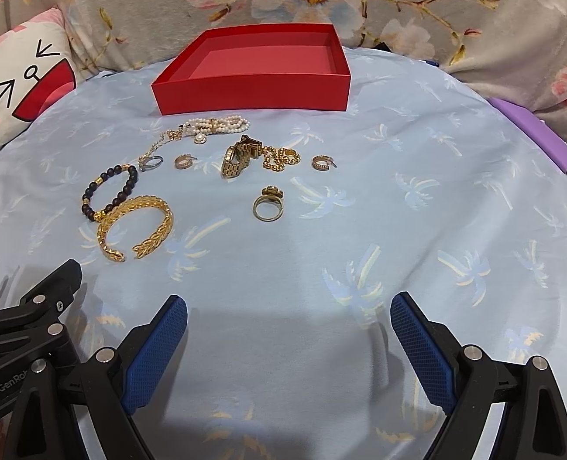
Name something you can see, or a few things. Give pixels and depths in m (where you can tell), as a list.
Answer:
- gold ring (269, 206)
- pearl strand (218, 124)
- gold watch (237, 158): 0.217 m
- empty red box (253, 96): 0.284 m
- gold cuff (135, 226): 0.176 m
- black bead bracelet (111, 189)

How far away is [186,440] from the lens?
0.293 feet

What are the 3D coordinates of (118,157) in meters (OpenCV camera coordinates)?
(-0.177, -0.077, 0.243)

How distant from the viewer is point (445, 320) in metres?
0.125

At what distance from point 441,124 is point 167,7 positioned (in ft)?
1.901

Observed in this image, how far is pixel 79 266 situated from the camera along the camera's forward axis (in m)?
0.125

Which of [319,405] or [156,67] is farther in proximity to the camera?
[156,67]

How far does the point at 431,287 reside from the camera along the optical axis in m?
0.139

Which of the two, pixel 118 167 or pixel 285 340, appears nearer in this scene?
pixel 285 340

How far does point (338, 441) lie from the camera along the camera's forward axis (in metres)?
0.091

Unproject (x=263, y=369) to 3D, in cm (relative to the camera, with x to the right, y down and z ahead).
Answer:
(-1.0, 6.6, 11.6)

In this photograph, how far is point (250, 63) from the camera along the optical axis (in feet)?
1.247

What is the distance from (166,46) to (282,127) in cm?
47.1

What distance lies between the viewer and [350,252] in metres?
0.161

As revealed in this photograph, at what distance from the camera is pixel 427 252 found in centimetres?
15.8

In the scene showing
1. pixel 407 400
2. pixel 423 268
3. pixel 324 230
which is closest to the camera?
pixel 407 400

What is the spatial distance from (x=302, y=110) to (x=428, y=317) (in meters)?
0.260

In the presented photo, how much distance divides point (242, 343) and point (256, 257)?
0.053 metres
